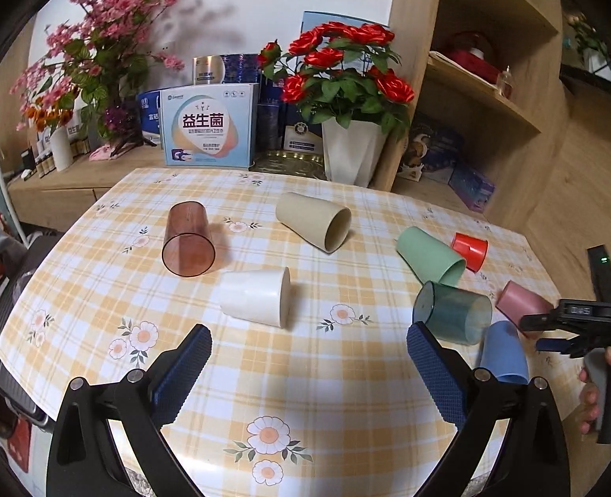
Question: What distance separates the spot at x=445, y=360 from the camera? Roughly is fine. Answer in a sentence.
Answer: In camera coordinates, the spot at x=445, y=360 has a depth of 7 cm.

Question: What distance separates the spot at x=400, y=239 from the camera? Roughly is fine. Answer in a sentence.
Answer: In camera coordinates, the spot at x=400, y=239 has a depth of 37 cm.

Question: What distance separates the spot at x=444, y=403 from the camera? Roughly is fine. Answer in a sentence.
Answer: In camera coordinates, the spot at x=444, y=403 has a depth of 6 cm.

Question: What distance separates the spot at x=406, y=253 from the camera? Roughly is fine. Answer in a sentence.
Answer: In camera coordinates, the spot at x=406, y=253 has a depth of 35 cm.

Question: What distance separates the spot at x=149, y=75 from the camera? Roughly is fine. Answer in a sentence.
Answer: In camera coordinates, the spot at x=149, y=75 has a depth of 64 cm.

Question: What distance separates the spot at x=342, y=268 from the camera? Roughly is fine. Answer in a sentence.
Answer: In camera coordinates, the spot at x=342, y=268 has a depth of 35 cm.

